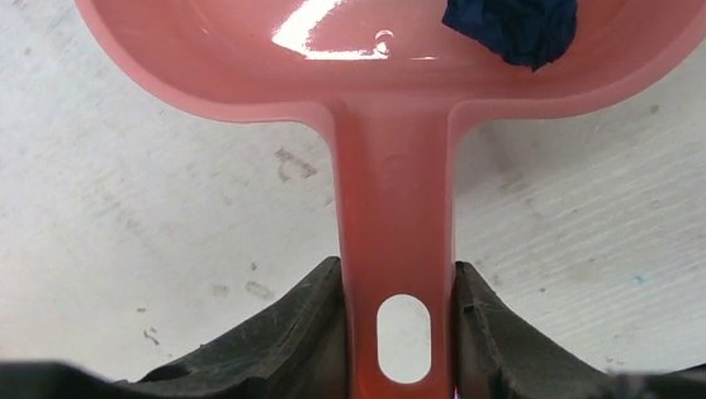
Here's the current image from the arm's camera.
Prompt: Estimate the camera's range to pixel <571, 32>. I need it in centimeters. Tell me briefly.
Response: The distance between the lens and pixel <571, 32> is 13.2 cm.

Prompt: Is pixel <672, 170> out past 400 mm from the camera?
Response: no

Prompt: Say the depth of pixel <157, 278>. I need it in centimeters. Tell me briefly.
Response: From the viewpoint of this photo, pixel <157, 278> is 23.1 cm away.

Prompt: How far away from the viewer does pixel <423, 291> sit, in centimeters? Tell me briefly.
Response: Pixel <423, 291> is at a depth of 11.5 cm.

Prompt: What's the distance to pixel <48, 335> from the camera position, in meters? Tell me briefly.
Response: Pixel <48, 335> lies at roughly 0.263 m from the camera.

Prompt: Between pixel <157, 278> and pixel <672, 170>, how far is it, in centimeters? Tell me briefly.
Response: The actual distance between pixel <672, 170> and pixel <157, 278> is close to 19.6 cm.

